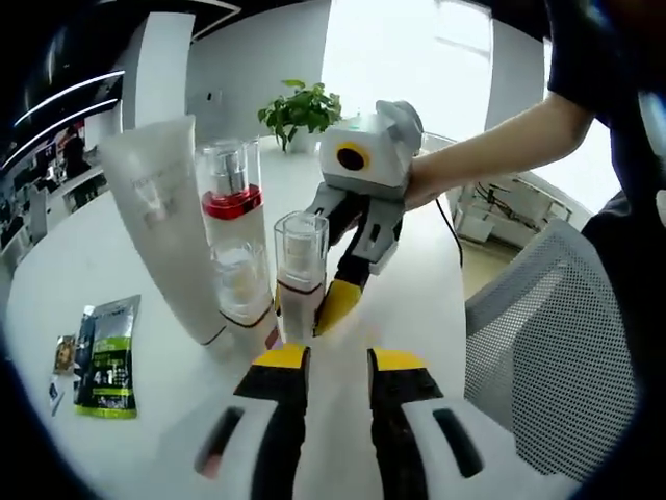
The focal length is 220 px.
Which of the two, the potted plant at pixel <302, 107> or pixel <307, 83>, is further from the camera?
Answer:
Farther: pixel <307, 83>
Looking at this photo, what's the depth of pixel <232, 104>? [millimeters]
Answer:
It's roughly 2241 mm from the lens.
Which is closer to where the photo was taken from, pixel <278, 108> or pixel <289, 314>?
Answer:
Pixel <289, 314> is nearer the lens.
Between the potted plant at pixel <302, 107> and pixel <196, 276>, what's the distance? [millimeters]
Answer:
roughly 854 mm
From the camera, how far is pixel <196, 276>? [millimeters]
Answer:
119 mm from the camera.
